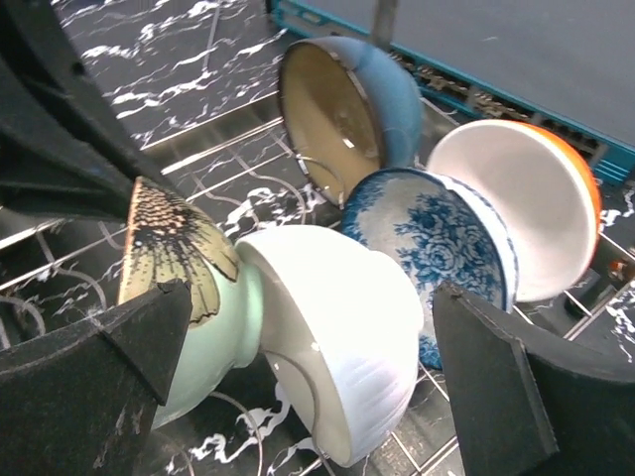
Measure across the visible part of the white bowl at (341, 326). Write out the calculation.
Real size ~ 10.4 cm
Edges: (287, 225), (395, 424)
Apparent size = sqrt((395 - 287)**2 + (424 - 225)**2) = 226 px
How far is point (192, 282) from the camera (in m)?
0.165
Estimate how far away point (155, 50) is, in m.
0.530
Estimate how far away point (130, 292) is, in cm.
14.7
